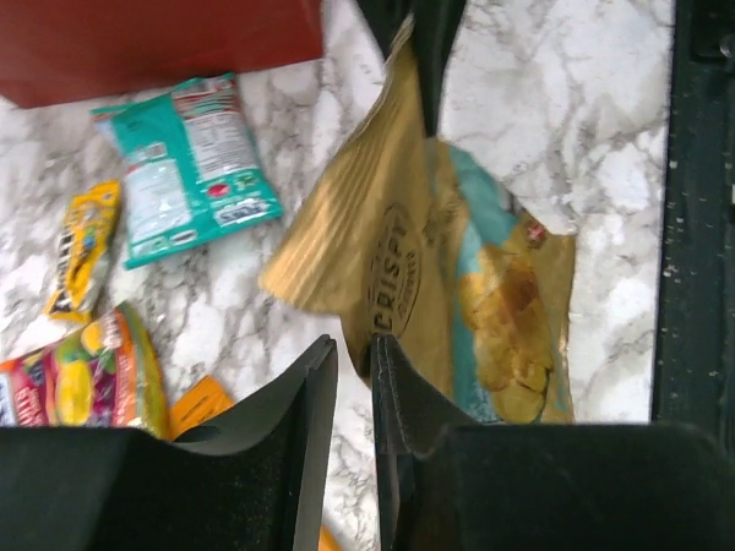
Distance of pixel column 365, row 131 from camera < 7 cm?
No.
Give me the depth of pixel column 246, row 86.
46.3 cm.
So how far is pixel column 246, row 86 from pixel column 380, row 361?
41.7 cm.
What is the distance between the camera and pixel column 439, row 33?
17.2 cm.
